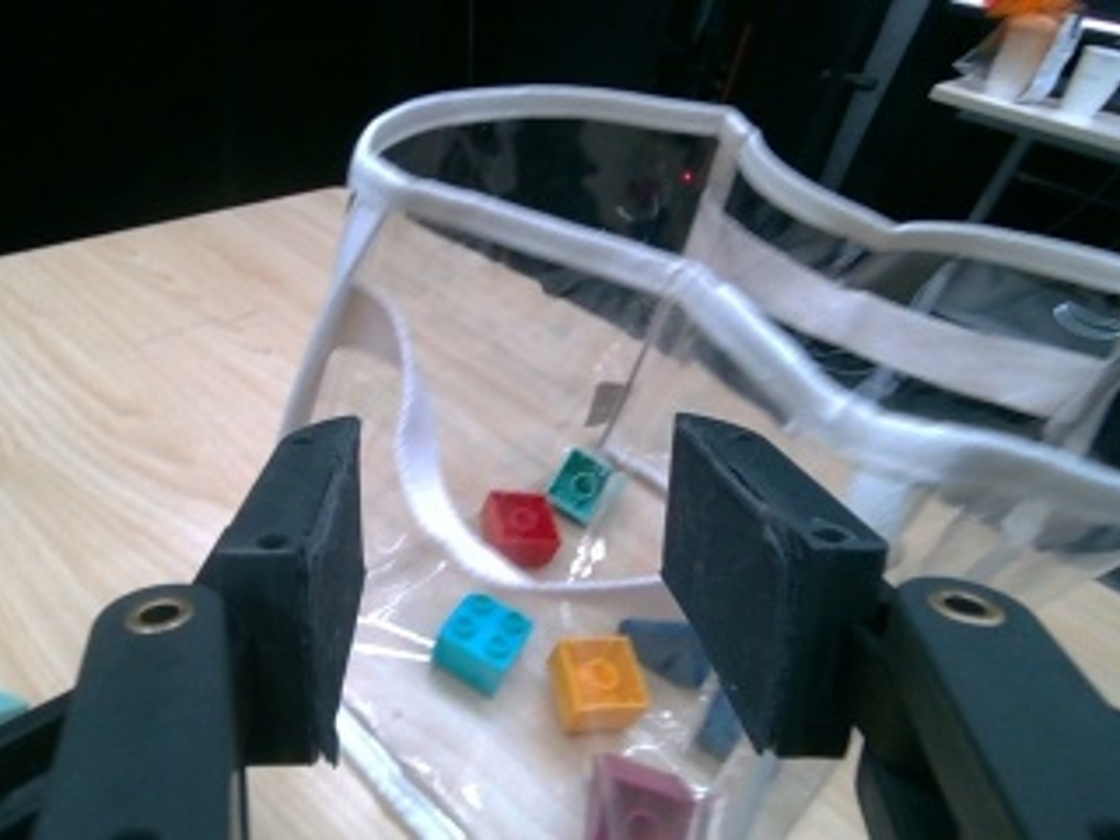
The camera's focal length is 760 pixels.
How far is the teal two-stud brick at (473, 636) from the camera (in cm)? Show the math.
Actual size ≈ 3.1 cm
Opposite edges: (446, 620), (512, 659)
Size in the image = √((512 - 446)² + (659 - 620)²) = 77 px
Depth = focal length × actual size / size in the image = 760 × 3.1 / 77 = 30.6 cm
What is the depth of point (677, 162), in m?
0.324
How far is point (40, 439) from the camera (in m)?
0.401
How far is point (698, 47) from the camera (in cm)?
188.5
